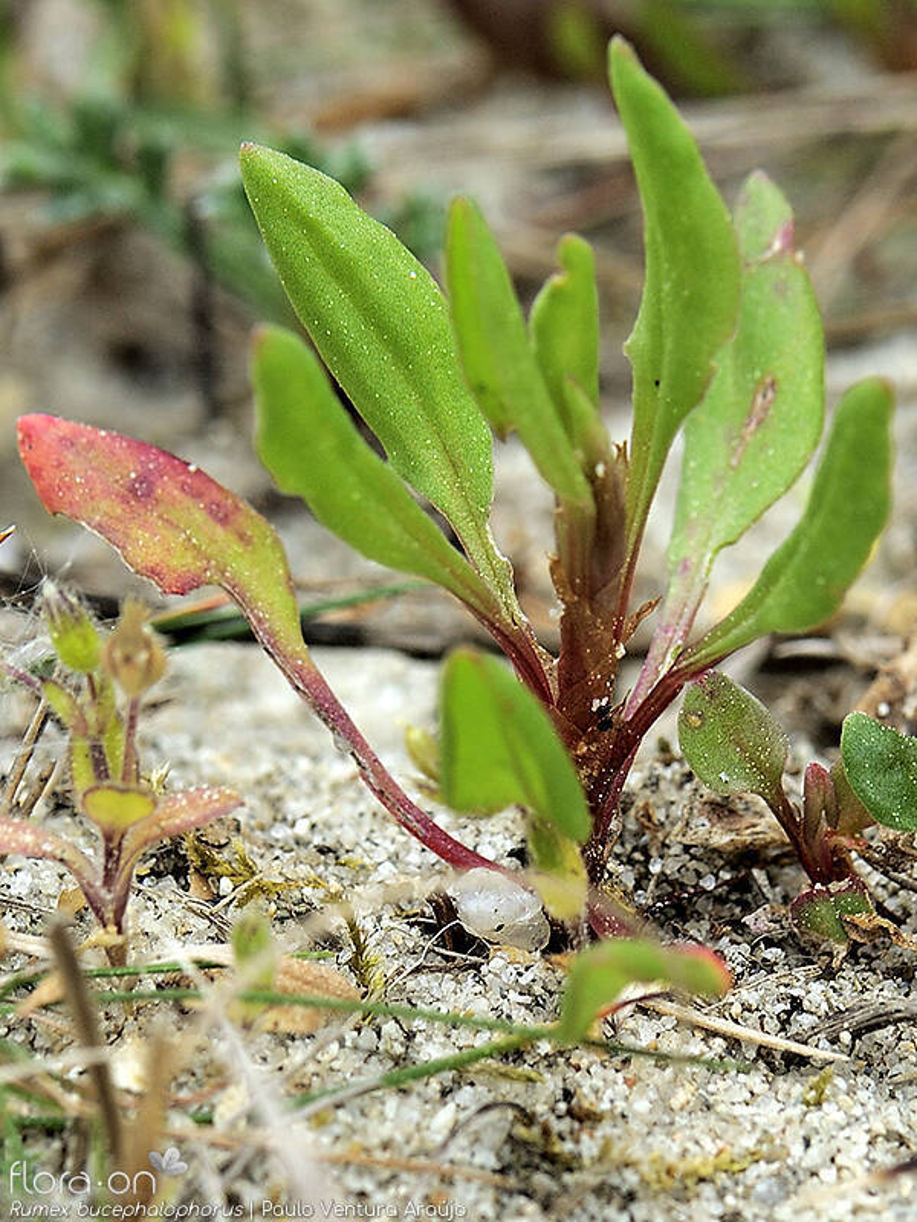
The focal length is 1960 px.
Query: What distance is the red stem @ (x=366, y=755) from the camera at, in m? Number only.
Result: 0.117
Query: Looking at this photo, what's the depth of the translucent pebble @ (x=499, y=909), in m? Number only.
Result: 0.117
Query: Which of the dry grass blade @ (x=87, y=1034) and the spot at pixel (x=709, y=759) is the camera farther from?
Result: spot at pixel (x=709, y=759)
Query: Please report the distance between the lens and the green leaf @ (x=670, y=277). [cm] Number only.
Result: 11.2
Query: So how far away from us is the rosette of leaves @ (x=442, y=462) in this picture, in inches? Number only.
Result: 4.9
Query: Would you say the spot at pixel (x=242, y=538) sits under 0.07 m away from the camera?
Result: no
